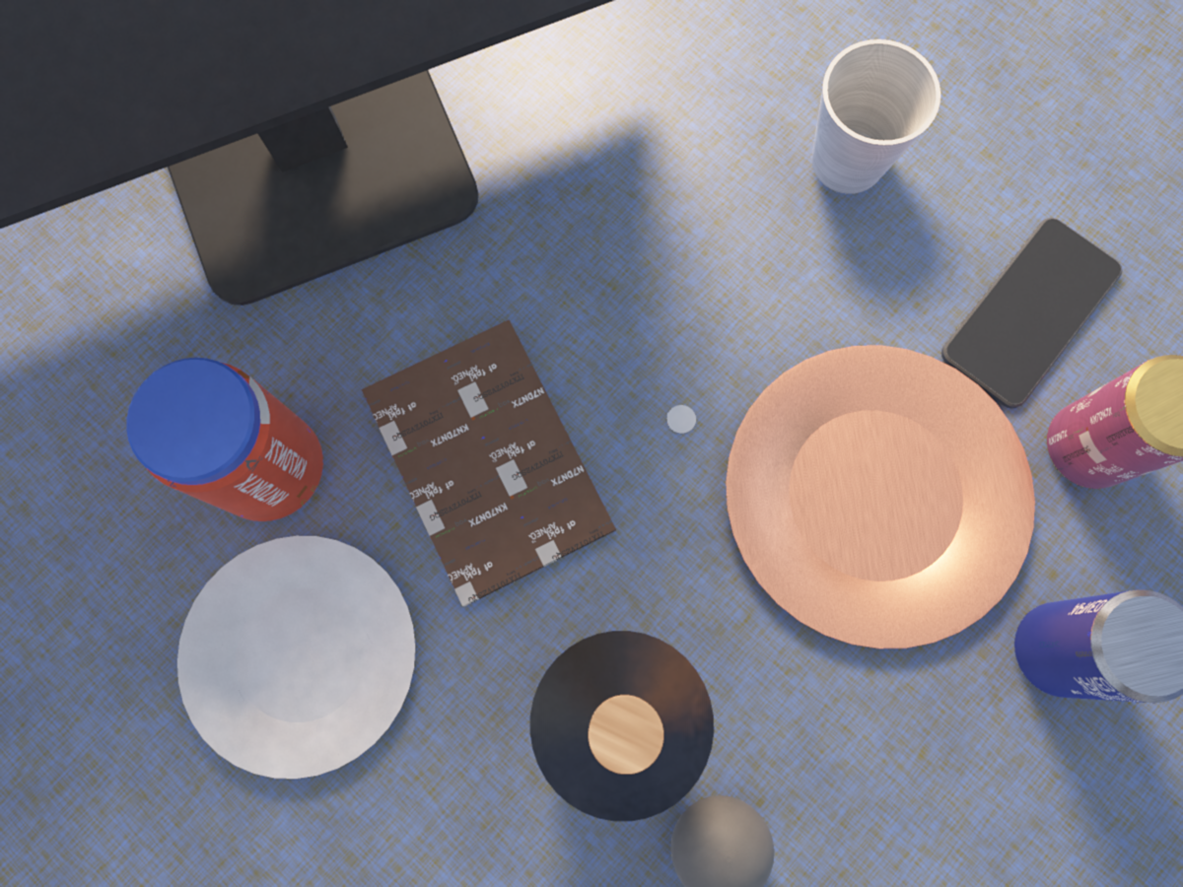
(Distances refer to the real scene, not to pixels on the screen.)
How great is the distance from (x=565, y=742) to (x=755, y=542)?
0.307m

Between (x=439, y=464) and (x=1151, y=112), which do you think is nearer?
(x=439, y=464)

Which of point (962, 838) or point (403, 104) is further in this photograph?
point (403, 104)

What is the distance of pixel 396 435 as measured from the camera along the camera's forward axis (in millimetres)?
738

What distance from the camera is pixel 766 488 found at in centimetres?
72.7

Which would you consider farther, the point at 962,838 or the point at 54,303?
the point at 54,303

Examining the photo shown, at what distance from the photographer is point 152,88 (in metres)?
0.629

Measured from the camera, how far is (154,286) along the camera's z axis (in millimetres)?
776

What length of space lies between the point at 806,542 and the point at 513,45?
46.4cm

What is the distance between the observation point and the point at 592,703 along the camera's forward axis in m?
0.432

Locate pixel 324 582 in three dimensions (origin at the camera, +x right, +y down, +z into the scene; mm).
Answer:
(-191, 100, 718)

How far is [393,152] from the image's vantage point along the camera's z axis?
78.9cm

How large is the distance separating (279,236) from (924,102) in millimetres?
490

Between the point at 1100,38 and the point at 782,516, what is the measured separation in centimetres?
48.1

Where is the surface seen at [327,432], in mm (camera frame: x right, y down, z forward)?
(-197, -8, 750)

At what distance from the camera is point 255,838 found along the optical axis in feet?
2.254

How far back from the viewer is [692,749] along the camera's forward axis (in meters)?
0.455
